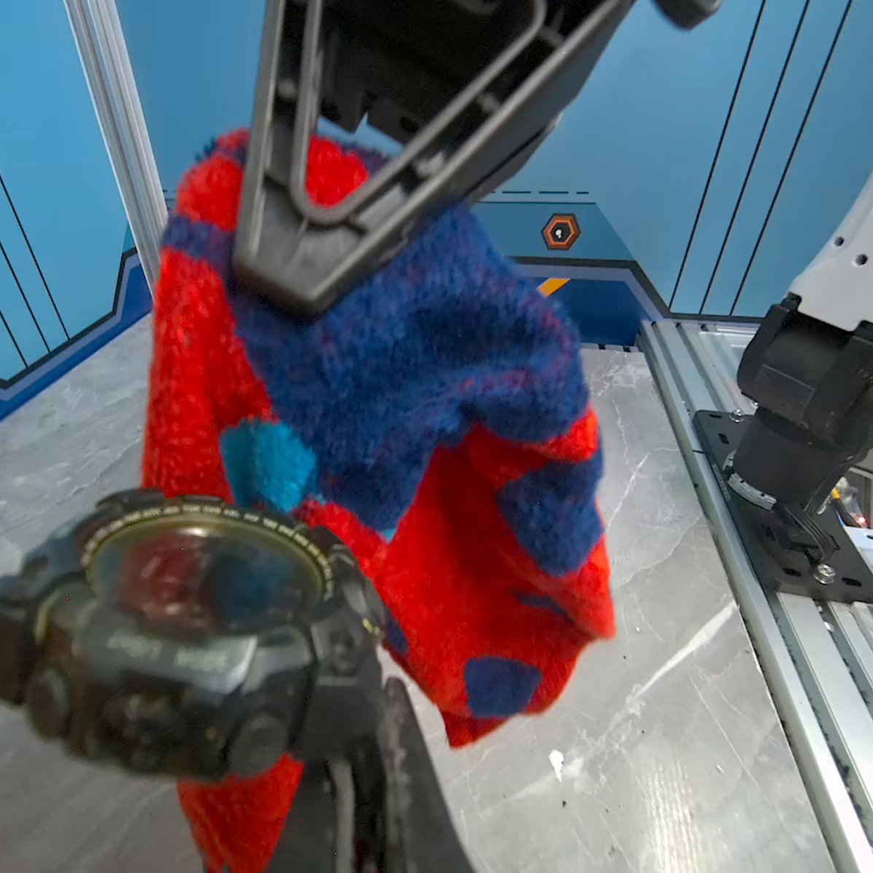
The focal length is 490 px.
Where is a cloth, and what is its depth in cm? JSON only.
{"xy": [401, 420], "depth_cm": 9.3}
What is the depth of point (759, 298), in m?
0.621
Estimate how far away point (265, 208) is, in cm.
8.0
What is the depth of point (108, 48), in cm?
64.2
